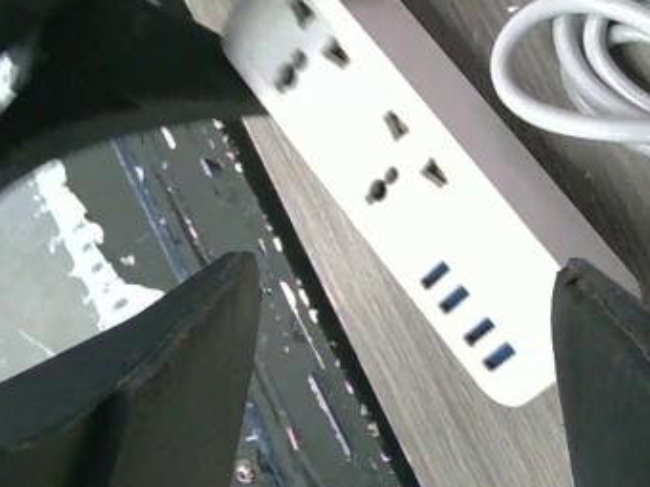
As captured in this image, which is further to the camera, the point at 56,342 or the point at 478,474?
the point at 56,342

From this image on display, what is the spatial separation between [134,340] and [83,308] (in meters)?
0.348

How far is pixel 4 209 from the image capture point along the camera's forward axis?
0.459 m

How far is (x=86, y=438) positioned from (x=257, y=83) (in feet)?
0.687

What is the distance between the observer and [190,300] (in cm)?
12.1

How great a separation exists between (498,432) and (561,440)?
0.025 metres

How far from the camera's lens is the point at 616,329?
0.331 ft

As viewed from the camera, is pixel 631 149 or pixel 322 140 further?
pixel 322 140

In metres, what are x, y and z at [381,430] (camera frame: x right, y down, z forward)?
(0.024, 0.076, 0.346)

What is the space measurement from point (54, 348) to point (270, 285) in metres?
0.159

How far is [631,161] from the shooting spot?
0.836ft

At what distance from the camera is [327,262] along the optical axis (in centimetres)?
34.0

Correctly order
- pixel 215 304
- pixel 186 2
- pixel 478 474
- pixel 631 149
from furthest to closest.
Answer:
pixel 186 2 → pixel 478 474 → pixel 631 149 → pixel 215 304

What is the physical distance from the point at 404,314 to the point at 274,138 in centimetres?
8.9

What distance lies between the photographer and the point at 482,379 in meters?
0.256

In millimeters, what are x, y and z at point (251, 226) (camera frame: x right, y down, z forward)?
(-30, -8, 360)

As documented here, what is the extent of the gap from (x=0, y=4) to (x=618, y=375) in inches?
6.37

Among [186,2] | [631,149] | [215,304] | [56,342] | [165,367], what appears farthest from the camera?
[56,342]

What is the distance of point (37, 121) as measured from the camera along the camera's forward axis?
23.5 centimetres

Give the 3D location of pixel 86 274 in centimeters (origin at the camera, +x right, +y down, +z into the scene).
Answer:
(-11.7, 1.4, 43.0)

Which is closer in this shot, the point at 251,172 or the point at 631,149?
the point at 631,149

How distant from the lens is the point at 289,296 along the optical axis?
1.170ft

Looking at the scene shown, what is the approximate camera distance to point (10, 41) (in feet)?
0.681
